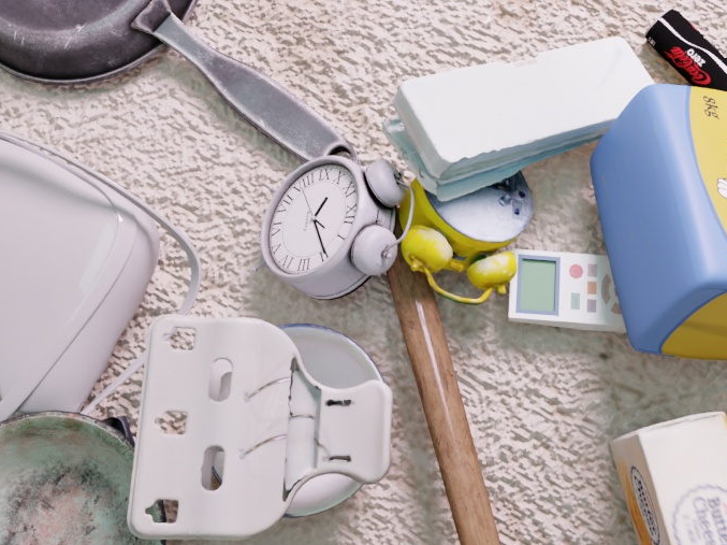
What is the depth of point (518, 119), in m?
0.630
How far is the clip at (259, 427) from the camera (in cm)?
58.4
